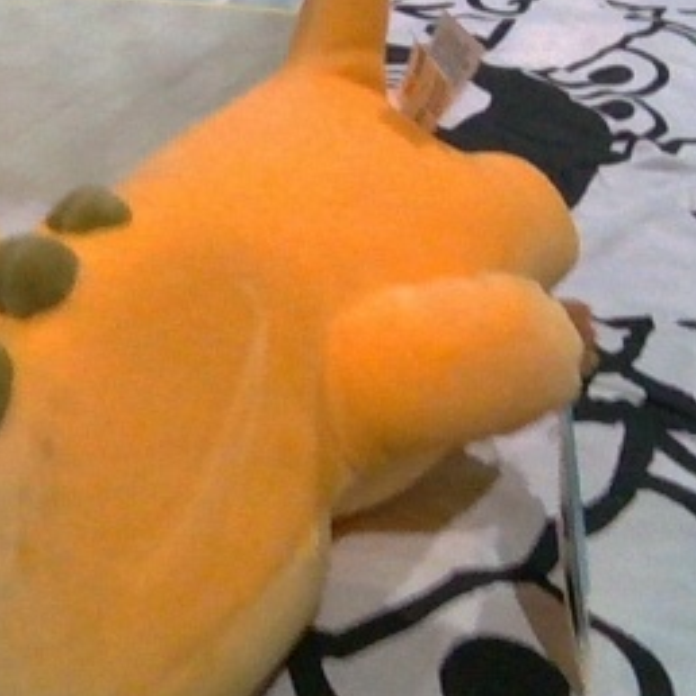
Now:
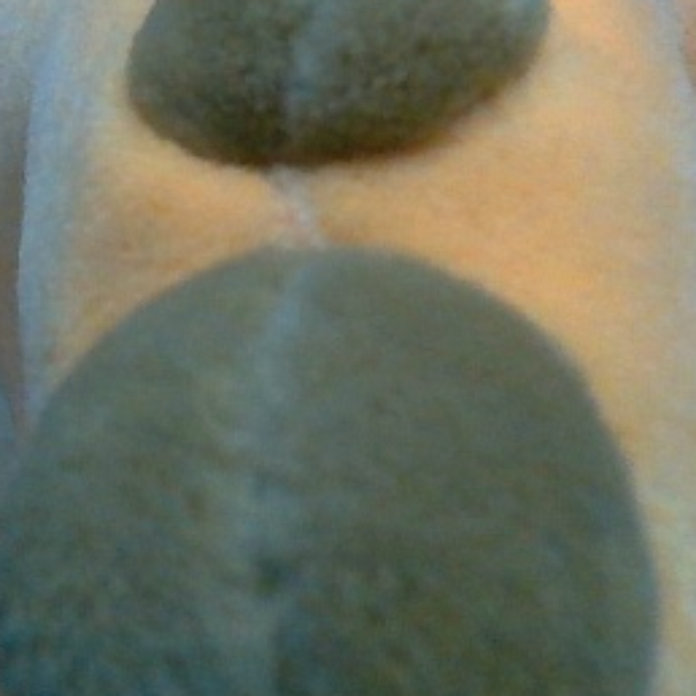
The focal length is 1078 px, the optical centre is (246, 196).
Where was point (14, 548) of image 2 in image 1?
on the gripper
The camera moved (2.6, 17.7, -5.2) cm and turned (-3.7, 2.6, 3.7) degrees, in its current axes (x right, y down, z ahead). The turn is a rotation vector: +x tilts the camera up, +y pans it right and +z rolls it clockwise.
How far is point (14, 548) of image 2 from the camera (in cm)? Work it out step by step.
Match in image 1: it moves with the camera, so can't triangulate
Estimated depth ≈ 6.4 cm
